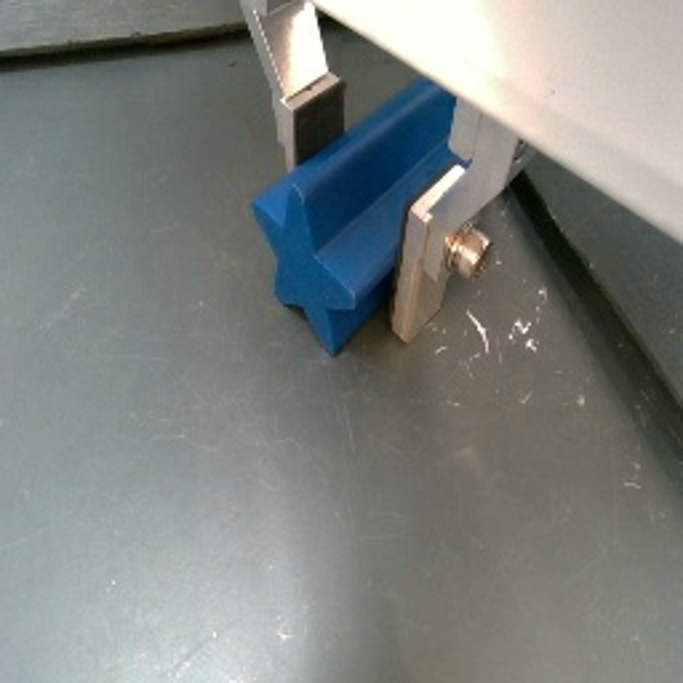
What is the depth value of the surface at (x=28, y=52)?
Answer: about 21.3 cm
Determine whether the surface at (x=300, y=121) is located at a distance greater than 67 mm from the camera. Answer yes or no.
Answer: yes
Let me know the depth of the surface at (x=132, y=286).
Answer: about 14.7 cm
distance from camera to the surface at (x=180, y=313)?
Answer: about 14.1 cm
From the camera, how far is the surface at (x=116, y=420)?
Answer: about 12.2 cm
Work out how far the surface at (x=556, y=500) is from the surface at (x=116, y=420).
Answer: about 12.6 cm
